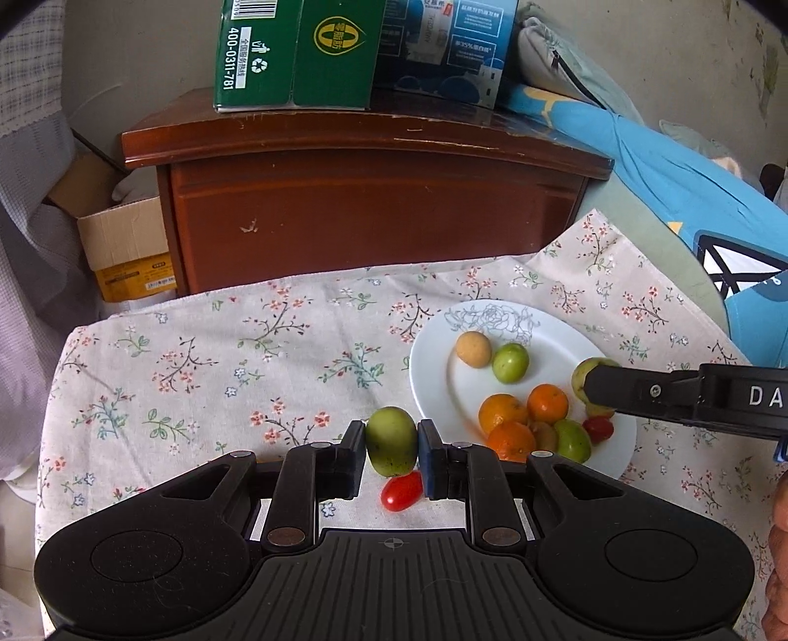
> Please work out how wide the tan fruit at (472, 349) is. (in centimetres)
3.0 centimetres
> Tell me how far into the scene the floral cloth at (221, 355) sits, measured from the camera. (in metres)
0.270 metres
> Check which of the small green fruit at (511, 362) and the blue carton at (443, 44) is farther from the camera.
the blue carton
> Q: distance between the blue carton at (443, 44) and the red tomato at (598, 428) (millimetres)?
515 millimetres
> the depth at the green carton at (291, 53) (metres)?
0.187 metres
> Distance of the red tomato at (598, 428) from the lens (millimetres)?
249 millimetres
